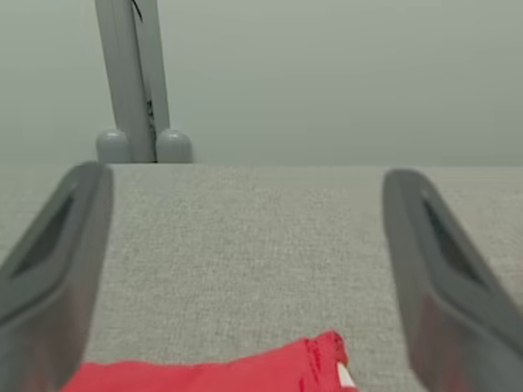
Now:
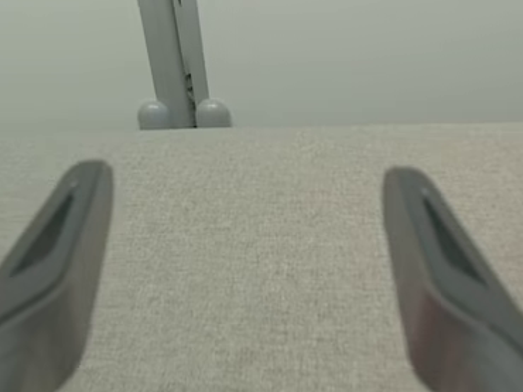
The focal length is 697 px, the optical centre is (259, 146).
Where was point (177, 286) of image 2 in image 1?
[107, 346]
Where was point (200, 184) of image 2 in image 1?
[143, 228]
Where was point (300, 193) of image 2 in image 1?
[249, 241]
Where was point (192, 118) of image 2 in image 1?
[153, 148]
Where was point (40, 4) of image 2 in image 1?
out of view
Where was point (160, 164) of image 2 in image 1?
hidden
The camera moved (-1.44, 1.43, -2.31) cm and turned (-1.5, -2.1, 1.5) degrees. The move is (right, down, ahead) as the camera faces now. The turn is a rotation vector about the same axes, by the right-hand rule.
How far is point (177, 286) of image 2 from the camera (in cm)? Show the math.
Match in image 1: (107, 346)
Lens distortion: small
Corrected for the turn = (107, 346) rotated by (1.5, 2.1, -1.5) degrees = (140, 329)
Shift in y = 329 - 286 = 43 px
Pixels from centre = 329 - 146 = 183 px
Depth = (focal length * move down - pixels from centre * move ahead) / shift = (697 * 1.43 - 183 * (-2.31)) / 43 = (996.71 - (-422.73)) / 43 = 1419.44 / 43 = 33.0 cm
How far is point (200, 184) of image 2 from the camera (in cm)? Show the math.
Match in image 1: (143, 228)
Lens distortion: small
Corrected for the turn = (143, 228) rotated by (1.5, 2.1, -1.5) degrees = (171, 212)
Shift in x = 171 - 200 = -29 px
Pixels from centre = 171 - 259 = -88 px
Depth = (focal length * move right - pixels from centre * move ahead) / shift = (697 * (-1.44) - (-88) * (-2.31)) / (-29) = (-1003.68 - 203.28) / (-29) = -1206.96 / (-29) = 41.6 cm
